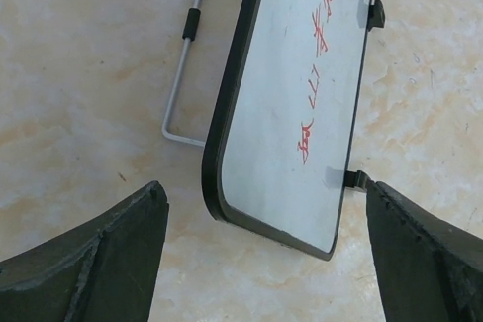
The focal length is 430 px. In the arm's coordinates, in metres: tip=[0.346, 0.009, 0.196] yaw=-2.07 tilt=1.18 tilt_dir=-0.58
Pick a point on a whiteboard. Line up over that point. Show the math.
Whiteboard: pixel (284, 115)
Going straight down, the gripper lands at: (255, 203)
Error right in the picture ≈ 0.015 m
Error up in the picture ≈ 0.042 m
Picture right, in the arm's axes = (cos(yaw), sin(yaw)) = (cos(-2.07), sin(-2.07)) = (-0.479, -0.878)
Picture up, in the arm's axes = (-sin(yaw), cos(yaw)) = (0.878, -0.479)
Move = error right · picture right + error up · picture up = 0.015 · (-0.479, -0.878) + 0.042 · (0.878, -0.479) = (0.030, -0.033) m
Goal = tip + move = (0.346, 0.009) + (0.030, -0.033) = (0.376, -0.024) m
Length of the move = √(0.030² + (-0.033)²) = 0.045 m
Lined up before the move (within 0.02 m)? 0.045 ≥ 0.02, so no
